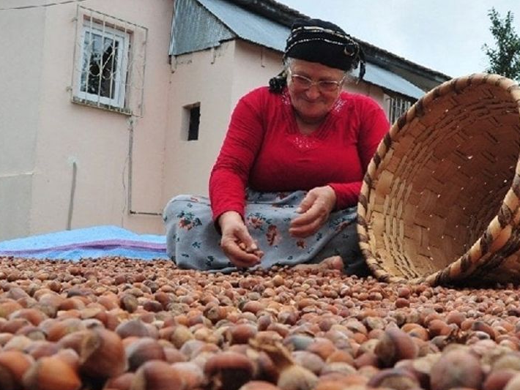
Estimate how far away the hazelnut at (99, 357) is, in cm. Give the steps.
Edge pixels: (102, 328), (102, 379)
Physical span ≈ 2.1 cm
Span in the image = 379 - 328 = 51 px
Focal length ≈ 550 px
Depth = focal length × physical span / span in the image = 550 × 2.1 / 51 = 22.6 cm
